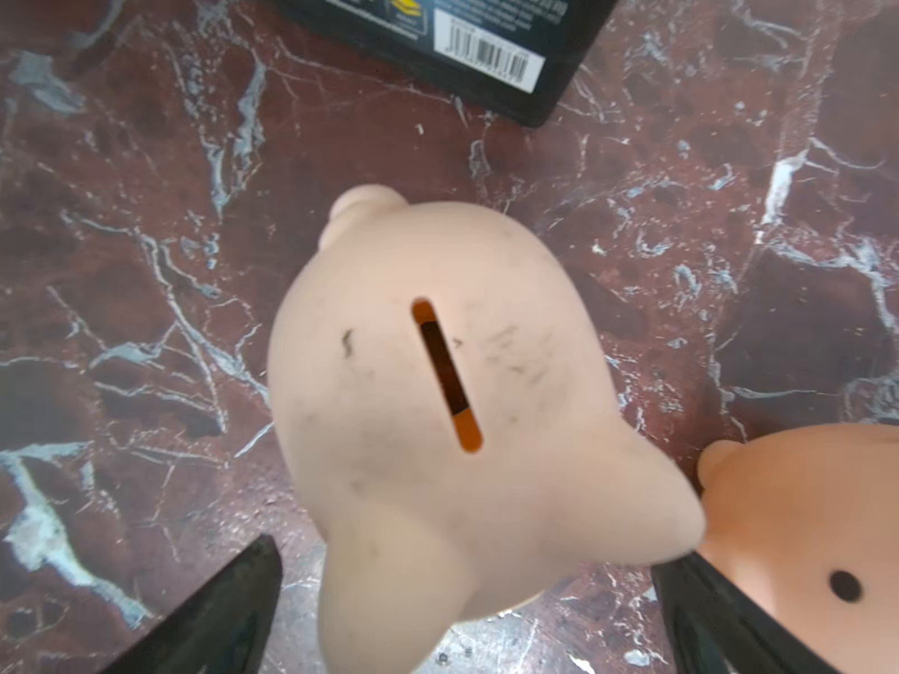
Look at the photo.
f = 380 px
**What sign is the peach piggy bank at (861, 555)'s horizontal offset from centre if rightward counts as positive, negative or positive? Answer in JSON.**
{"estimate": "positive"}

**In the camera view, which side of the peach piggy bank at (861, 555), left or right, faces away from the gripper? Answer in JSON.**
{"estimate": "right"}

